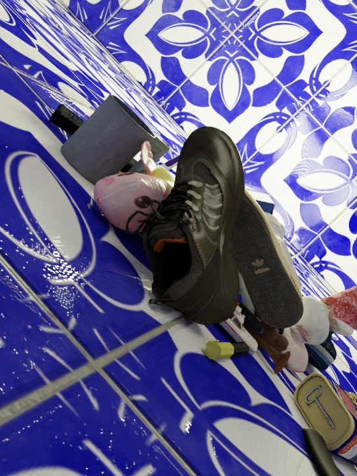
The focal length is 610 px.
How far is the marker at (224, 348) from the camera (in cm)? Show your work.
Edges: (204, 349), (248, 351)
Physical span parallel to the image plane ≈ 5.2 cm
Apparent span = √((248 - 204)² + (351 - 349)²) = 44 px
Depth = focal length · physical span / apparent span = 610 · 5.2 / 44 = 72.1 cm
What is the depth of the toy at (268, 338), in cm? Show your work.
Edges: (240, 303), (283, 368)
Physical span parallel to the image plane ≈ 11.0 cm
Apparent span = √((283 - 240)² + (368 - 303)²) = 78 px
Depth = focal length · physical span / apparent span = 610 · 11.0 / 78 = 86.0 cm
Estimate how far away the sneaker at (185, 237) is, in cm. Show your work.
Edges: (203, 126), (194, 323)
Physical span parallel to the image plane ≈ 22.3 cm
Apparent span = √((203 - 194)² + (323 - 126)²) = 197 px
Depth = focal length · physical span / apparent span = 610 · 22.3 / 197 = 69.1 cm
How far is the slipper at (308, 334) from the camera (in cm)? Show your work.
Edges: (304, 296), (303, 371)
Physical span parallel to the image plane ≈ 14.0 cm
Apparent span = √((304 - 303)² + (371 - 296)²) = 75 px
Depth = focal length · physical span / apparent span = 610 · 14.0 / 75 = 113.9 cm
